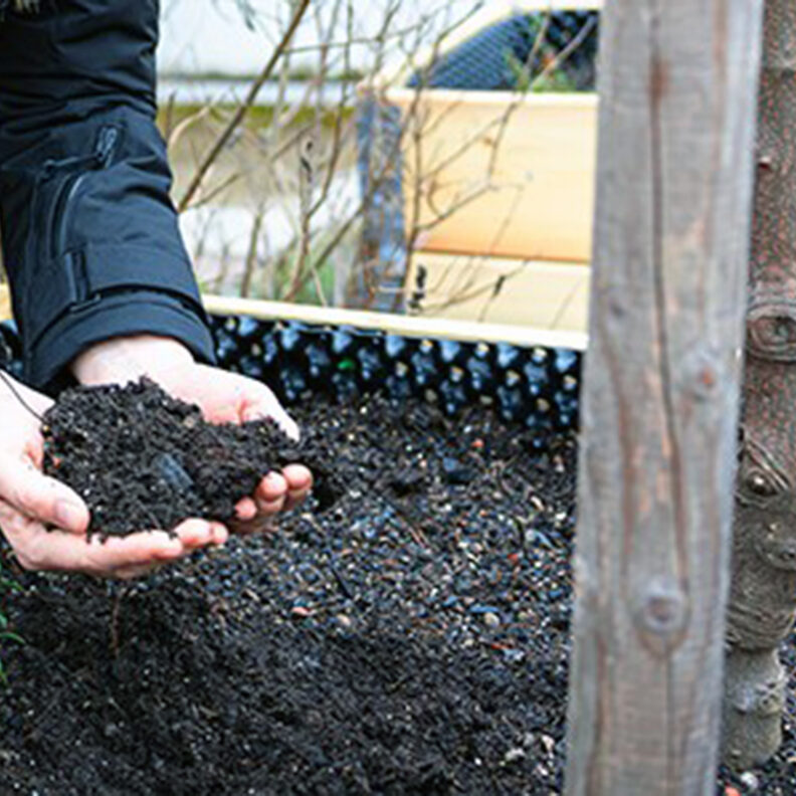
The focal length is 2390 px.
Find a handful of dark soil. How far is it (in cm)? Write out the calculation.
Pixel: (163, 457)
Opposite edges: (44, 445), (332, 473)
Size in pixels = sqrt((332 - 44)^2 + (473 - 445)^2) = 289 px
Actual size ≈ 19.9 cm
Depth = focal length * actual size / size in pixels = 2390 * 19.9 / 289 = 164.6 cm
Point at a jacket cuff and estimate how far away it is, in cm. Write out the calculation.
Pixel: (111, 327)
Opposite edges: (26, 355), (197, 313)
Size in pixels = sqrt((197 - 26)^2 + (355 - 313)^2) = 176 px
Actual size ≈ 13.6 cm
Depth = focal length * actual size / size in pixels = 2390 * 13.6 / 176 = 184.7 cm
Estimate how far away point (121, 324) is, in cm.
182.1
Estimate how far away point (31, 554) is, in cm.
162.7
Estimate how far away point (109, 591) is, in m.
1.793
